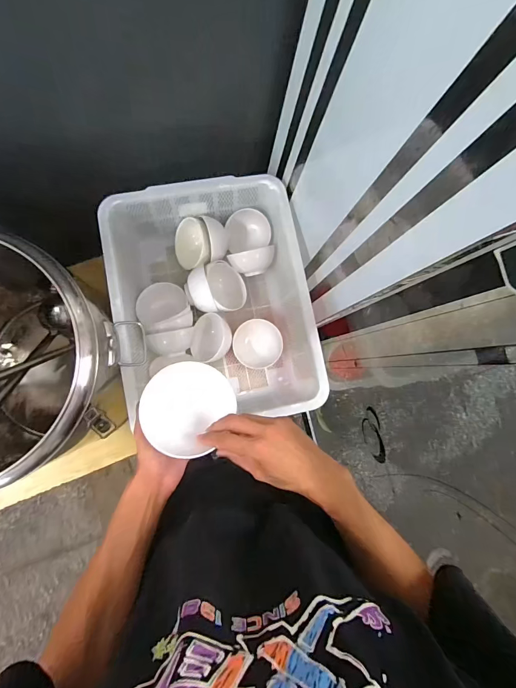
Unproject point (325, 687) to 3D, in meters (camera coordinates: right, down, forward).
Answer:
(0.044, 0.226, 0.223)

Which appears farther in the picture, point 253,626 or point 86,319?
point 86,319

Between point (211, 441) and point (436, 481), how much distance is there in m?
1.673

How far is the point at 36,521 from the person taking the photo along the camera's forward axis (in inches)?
54.84

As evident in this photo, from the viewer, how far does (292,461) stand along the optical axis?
40.3cm

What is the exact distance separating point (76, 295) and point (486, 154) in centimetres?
60.6

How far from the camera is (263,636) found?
0.268 metres

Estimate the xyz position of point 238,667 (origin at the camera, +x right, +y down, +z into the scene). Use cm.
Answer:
(-1.4, 23.0, 24.1)

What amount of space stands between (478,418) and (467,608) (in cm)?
161.1

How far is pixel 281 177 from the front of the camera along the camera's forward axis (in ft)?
2.644

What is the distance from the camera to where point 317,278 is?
2.616 ft

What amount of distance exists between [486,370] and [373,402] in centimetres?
62.9

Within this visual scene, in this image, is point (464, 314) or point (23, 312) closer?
point (464, 314)

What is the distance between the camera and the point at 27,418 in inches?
41.25

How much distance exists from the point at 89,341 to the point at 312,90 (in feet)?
1.843

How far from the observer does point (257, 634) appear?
27.0 centimetres

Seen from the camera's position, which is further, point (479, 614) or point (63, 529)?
point (63, 529)

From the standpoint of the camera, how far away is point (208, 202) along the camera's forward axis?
0.811 meters

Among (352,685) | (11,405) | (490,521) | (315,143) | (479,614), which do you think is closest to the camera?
(352,685)

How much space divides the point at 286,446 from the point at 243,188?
0.622 metres

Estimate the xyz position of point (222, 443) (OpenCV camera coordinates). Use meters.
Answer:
(-0.044, 0.123, 0.419)

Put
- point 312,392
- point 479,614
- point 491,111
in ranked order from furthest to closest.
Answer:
point 312,392 > point 479,614 > point 491,111

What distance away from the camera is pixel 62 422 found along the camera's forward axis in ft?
1.861
